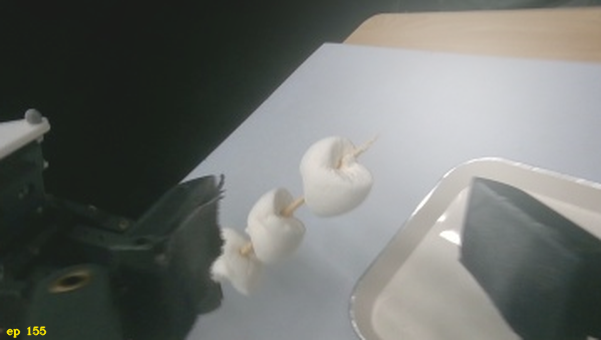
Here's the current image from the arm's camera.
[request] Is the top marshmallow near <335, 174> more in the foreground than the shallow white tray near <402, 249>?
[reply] Yes.
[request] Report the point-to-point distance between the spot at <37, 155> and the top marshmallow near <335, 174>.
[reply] 15.9 centimeters.
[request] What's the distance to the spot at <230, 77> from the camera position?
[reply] 74.4 centimeters.
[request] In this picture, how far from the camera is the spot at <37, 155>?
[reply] 18.2 centimeters.
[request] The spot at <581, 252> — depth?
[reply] 6.6 centimeters.
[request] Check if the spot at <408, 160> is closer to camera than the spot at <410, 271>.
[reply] No.
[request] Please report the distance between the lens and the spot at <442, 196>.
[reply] 25.7 centimeters.
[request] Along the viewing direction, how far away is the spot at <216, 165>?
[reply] 48.8 centimeters.
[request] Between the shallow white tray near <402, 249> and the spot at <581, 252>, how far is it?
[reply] 18.7 centimeters.
